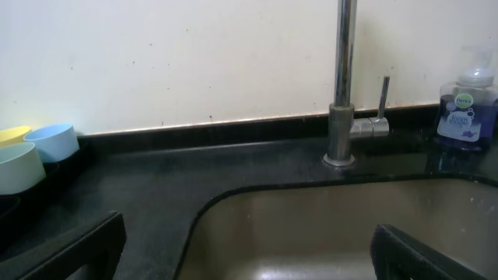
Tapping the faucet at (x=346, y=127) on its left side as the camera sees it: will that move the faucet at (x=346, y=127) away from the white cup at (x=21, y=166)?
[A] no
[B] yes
B
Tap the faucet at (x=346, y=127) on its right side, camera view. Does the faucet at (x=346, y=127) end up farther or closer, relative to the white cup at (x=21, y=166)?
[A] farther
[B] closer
B
